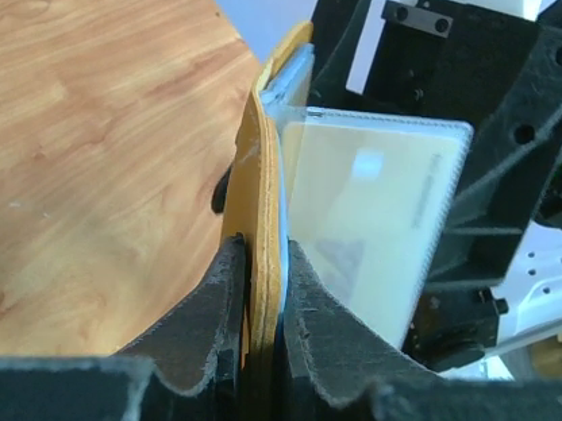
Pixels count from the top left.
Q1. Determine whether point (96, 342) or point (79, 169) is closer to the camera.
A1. point (96, 342)

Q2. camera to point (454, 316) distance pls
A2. 487 mm

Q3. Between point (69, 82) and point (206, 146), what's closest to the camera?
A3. point (69, 82)

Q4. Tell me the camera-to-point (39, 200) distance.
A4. 362 mm

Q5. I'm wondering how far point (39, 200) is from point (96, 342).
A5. 95 mm

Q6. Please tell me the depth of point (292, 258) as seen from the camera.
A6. 127 mm

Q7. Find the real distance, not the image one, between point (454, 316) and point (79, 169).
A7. 317 mm

